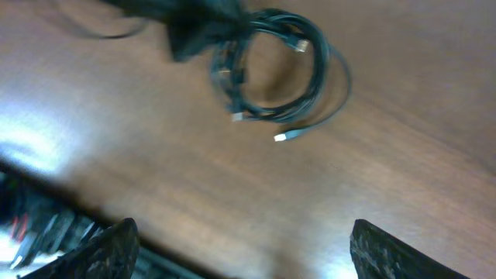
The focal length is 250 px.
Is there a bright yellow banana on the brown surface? No, there is not.
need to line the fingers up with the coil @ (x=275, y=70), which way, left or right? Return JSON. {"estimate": "right"}
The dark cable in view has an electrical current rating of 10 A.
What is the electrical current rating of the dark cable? The dark cable is rated for a current of 10 A.
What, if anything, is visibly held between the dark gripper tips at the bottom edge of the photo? Nothing visible.
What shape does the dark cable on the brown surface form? The dark cable forms a rough oval loop.
